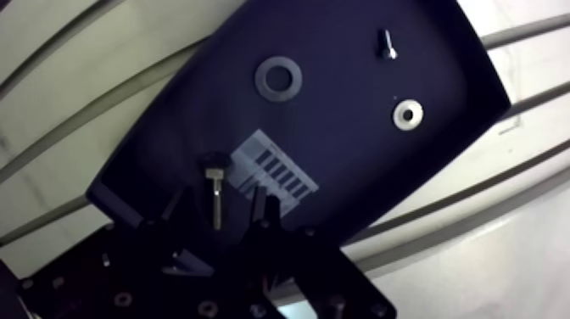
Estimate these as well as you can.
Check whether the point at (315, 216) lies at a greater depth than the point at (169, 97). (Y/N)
Y
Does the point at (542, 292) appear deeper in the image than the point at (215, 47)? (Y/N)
Y
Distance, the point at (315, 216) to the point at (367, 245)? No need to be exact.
5 cm
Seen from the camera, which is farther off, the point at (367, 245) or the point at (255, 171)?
The point at (367, 245)
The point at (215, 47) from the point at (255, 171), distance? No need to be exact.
7 cm
